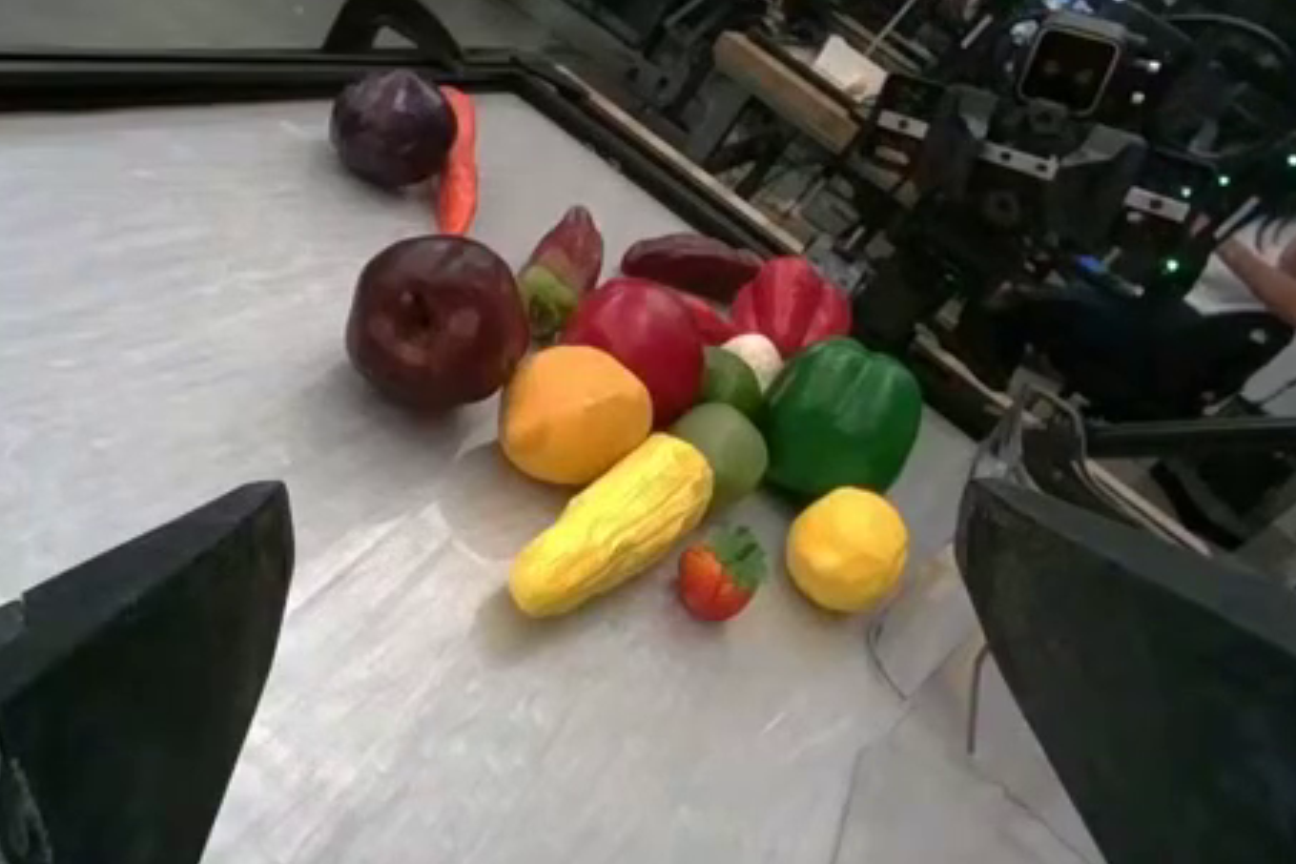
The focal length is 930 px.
Query: If an opening were sized for the small strawberry at pixel [719, 562] but the dark red apple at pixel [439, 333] needed to pass through, would it be too narrow or too wide?
Result: Too narrow
Query: With x counting up from the image's left edge, would assigning the dark red apple's x to the green pepper at pixel [839, 424] by mistake give an x that is too small or too large?
Result: Too small
Query: A mislabeled point sits on the dark red pepper at pixel [791, 304] although it was supposed to mark the dark red apple. Is the mistake an offset to the right or left?
Result: Right
Query: If I tell someone standing where the camera is to look left of the green pepper at pixel [839, 424] to find the yellow corn, is that correct advice?
Result: Yes
Query: With only the camera's flash lighting them and equally reflective surfaces, which should I tell someone will look dimmer, the dark red pepper at pixel [791, 304] or the dark red apple?
Result: The dark red pepper
Query: If the lens is focused on the dark red pepper at pixel [791, 304], should I tell the photographer to turn the focus farther or nearer to sharpen the dark red apple?
Result: Nearer
